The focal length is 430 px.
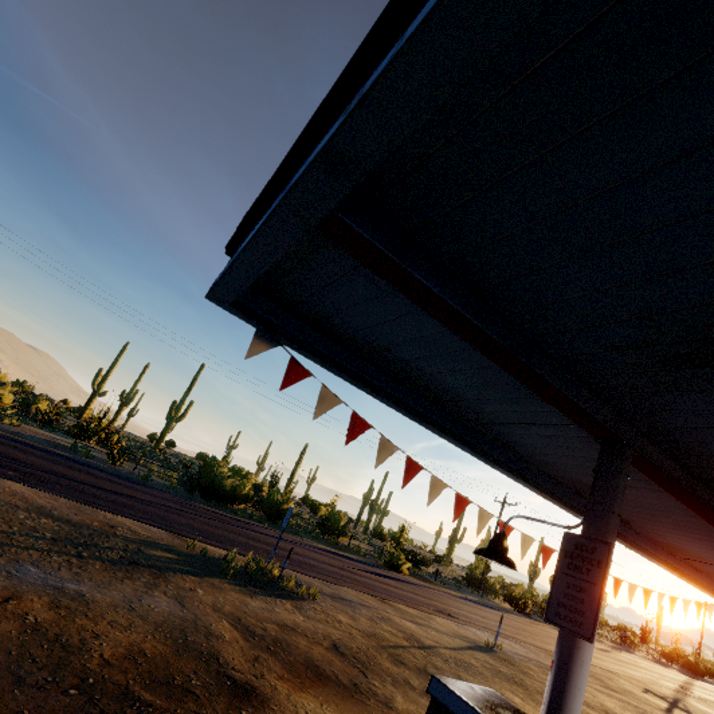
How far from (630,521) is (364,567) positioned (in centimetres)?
1627

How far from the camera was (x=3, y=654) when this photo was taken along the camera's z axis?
4259 mm

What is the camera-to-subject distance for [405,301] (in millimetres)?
3673

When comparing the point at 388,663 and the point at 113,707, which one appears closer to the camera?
the point at 113,707

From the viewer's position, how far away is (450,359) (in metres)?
4.34

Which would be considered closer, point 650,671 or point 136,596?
point 136,596

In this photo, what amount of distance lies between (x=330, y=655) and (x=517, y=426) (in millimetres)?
5656

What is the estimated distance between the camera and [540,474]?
22.2ft

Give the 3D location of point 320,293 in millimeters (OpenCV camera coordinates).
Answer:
(-346, -613, 4210)

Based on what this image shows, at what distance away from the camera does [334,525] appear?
1091 inches

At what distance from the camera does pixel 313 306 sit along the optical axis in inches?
179

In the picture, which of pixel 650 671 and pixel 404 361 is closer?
pixel 404 361

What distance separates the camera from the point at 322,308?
14.7 feet

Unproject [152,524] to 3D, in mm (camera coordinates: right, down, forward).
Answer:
(-5428, 4468, 11504)

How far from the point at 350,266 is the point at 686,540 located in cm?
768

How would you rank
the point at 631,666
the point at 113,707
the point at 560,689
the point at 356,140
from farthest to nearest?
the point at 631,666 → the point at 113,707 → the point at 560,689 → the point at 356,140

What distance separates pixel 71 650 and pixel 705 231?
6.71 metres

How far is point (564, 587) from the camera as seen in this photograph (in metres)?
3.65

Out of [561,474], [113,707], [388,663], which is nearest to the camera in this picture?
[113,707]

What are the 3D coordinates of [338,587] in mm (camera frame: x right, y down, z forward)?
(-549, 7369, 13472)

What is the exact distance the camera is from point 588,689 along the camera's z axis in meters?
13.6

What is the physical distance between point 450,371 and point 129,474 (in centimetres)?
2083

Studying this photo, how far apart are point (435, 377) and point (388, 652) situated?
24.3 feet
